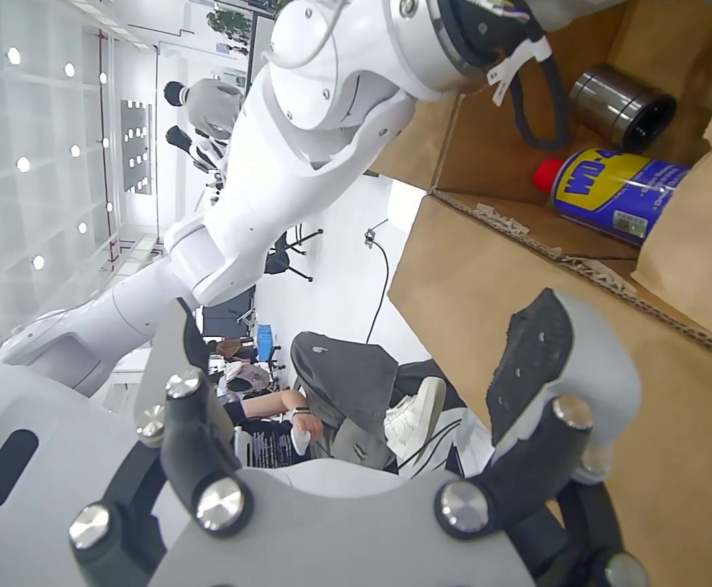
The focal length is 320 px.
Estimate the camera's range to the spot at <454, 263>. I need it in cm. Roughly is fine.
27

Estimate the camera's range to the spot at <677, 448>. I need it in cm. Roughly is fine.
13

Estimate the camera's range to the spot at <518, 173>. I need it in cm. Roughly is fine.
33

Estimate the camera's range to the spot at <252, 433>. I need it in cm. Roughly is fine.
107

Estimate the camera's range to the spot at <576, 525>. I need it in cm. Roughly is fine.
7

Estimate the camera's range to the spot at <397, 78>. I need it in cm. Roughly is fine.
18

